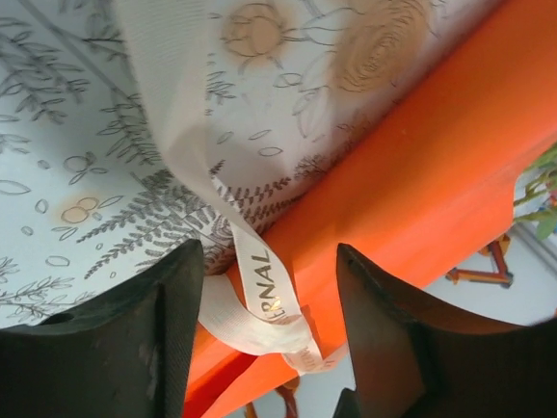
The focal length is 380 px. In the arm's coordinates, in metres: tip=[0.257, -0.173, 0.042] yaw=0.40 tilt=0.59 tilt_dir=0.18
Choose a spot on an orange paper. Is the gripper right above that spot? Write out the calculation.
Orange paper: at (419, 197)
Going straight down, the gripper lands at: (229, 192)
Error right in the picture ≈ 0.068 m
Error up in the picture ≈ -0.003 m
Picture right, in the arm's axes = (cos(yaw), sin(yaw)) = (cos(0.40), sin(0.40)) = (0.921, 0.389)
Picture up, in the arm's axes = (-sin(yaw), cos(yaw)) = (-0.389, 0.921)
Move = error right * picture right + error up * picture up = 0.068 * (0.921, 0.389) + (-0.003) * (-0.389, 0.921) = (0.064, 0.024) m
Goal = tip + move = (0.257, -0.173) + (0.064, 0.024) = (0.321, -0.149) m
Distance to move = sqrt(0.064^2 + 0.024^2) = 0.068 m
Lined up (within 0.02 m)? 0.068 >= 0.02, so no
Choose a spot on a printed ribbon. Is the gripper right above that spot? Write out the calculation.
Printed ribbon: at (160, 1)
Going straight down, the gripper lands at: (229, 192)
Error right in the picture ≈ -0.010 m
Error up in the picture ≈ 0.088 m
Picture right, in the arm's axes = (cos(yaw), sin(yaw)) = (cos(0.40), sin(0.40)) = (0.921, 0.389)
Picture up, in the arm's axes = (-sin(yaw), cos(yaw)) = (-0.389, 0.921)
Move = error right * picture right + error up * picture up = -0.010 * (0.921, 0.389) + 0.088 * (-0.389, 0.921) = (-0.043, 0.077) m
Goal = tip + move = (0.257, -0.173) + (-0.043, 0.077) = (0.214, -0.096) m
Distance to move = sqrt((-0.043)^2 + 0.077^2) = 0.088 m
Lined up (within 0.02 m)? 0.088 >= 0.02, so no
